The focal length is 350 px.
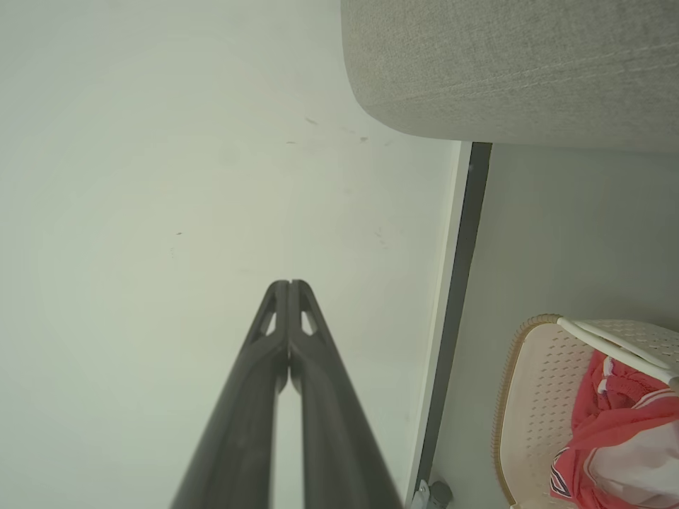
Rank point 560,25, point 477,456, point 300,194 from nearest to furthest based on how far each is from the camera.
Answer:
1. point 560,25
2. point 300,194
3. point 477,456

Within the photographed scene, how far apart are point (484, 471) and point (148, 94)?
1.065 meters

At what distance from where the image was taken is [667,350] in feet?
1.143

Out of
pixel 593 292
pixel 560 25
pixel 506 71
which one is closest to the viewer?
pixel 560 25

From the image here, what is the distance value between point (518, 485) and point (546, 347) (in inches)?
8.55

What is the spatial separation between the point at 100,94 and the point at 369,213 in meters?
0.526

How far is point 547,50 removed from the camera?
174 mm

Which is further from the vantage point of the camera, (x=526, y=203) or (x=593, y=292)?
(x=526, y=203)

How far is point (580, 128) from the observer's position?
21.4cm

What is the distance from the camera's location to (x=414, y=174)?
2.455 ft

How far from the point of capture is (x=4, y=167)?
523mm

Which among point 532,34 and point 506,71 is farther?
point 506,71

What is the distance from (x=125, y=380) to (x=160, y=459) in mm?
256

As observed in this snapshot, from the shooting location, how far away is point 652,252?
48.7 centimetres

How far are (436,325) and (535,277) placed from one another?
283mm

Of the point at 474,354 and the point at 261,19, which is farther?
the point at 474,354

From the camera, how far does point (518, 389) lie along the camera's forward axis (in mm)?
510

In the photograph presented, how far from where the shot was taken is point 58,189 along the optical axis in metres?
0.556

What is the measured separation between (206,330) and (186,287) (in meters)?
0.109

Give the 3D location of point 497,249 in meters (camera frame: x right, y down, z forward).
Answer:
(0.332, -0.010, 0.775)

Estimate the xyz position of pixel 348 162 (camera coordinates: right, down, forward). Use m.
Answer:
(0.014, -0.181, 0.697)

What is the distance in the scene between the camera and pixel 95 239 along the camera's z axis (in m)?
0.594

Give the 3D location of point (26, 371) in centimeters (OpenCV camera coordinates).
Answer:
(-64.1, 23.9, 62.0)
